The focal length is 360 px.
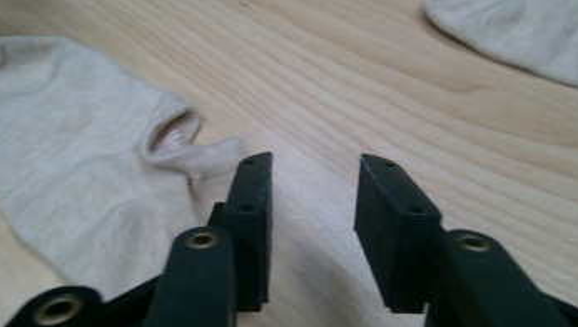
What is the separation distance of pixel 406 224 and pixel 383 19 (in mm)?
161

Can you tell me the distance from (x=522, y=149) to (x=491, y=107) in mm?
24

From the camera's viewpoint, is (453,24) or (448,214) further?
(453,24)

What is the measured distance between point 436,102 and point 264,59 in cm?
8.6

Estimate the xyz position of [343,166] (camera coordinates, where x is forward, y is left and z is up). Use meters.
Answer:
(0.147, -0.022, -0.001)

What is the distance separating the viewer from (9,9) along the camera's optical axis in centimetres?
22.3

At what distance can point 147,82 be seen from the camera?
18.0 centimetres

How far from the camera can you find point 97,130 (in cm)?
16.3

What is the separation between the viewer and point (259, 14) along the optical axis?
20.8cm

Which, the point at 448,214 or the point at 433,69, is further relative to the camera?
the point at 433,69

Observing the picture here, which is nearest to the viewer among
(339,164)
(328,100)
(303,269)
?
(303,269)

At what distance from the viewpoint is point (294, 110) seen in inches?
6.49

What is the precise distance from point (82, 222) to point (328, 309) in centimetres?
9.5

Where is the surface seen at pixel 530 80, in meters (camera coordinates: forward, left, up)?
(0.170, -0.113, 0.039)

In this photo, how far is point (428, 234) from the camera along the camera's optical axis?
7.3cm

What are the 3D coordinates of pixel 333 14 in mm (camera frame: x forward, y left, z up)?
(206, -25, 84)

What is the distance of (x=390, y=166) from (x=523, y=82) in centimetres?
11.8

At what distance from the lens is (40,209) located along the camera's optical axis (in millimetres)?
140

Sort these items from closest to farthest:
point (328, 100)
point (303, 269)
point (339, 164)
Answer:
1. point (303, 269)
2. point (339, 164)
3. point (328, 100)

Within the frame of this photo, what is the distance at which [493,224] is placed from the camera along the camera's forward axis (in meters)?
0.13

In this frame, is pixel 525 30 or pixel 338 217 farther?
pixel 525 30

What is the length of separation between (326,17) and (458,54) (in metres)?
0.07

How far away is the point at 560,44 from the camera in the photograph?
0.573 feet
